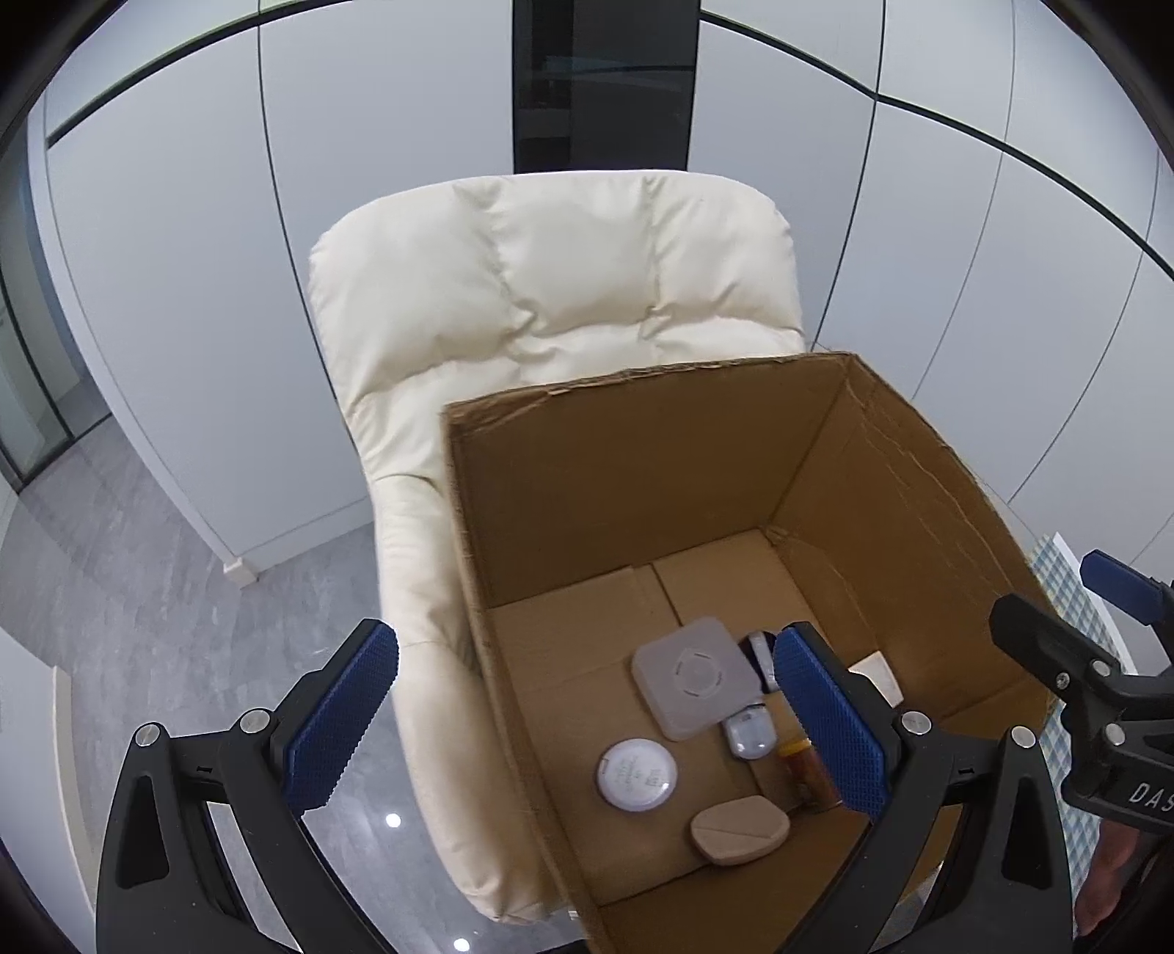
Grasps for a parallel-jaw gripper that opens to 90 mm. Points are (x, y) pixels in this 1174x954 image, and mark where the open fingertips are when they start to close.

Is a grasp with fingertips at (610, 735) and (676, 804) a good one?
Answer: Yes

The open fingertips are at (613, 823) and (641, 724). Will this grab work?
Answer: No

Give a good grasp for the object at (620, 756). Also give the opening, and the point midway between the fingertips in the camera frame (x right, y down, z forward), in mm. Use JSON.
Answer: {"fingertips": [[614, 732], [660, 818]], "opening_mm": 77, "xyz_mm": [39, 203, 282]}

